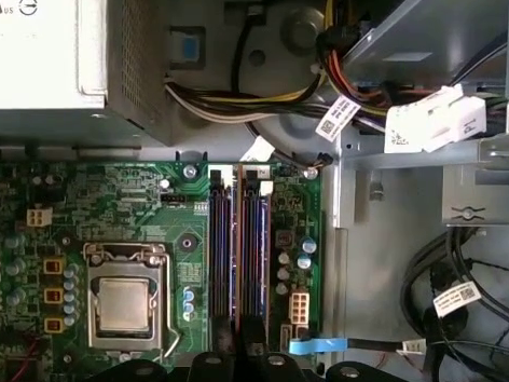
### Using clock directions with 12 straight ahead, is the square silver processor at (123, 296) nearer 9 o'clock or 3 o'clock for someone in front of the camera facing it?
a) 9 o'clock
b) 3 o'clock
b) 3 o'clock

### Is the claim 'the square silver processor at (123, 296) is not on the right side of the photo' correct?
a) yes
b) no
a) yes

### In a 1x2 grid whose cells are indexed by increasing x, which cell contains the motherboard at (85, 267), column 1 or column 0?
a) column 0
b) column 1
a) column 0

